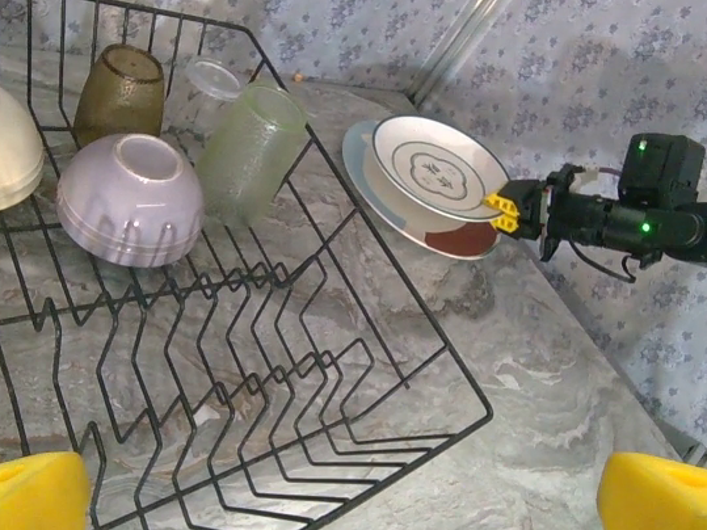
### Would cropping away the right half of this picture keep the part of the dish rack at (188, 364) in view?
A: no B: yes
B

### To protect a centred gripper from the lilac bowl at (129, 202), on which side should a bumper pad go, right or left?
A: left B: right
A

### In a per-half count of items, which half's total, right or left, does the lilac bowl at (129, 202) not add to?
A: right B: left
A

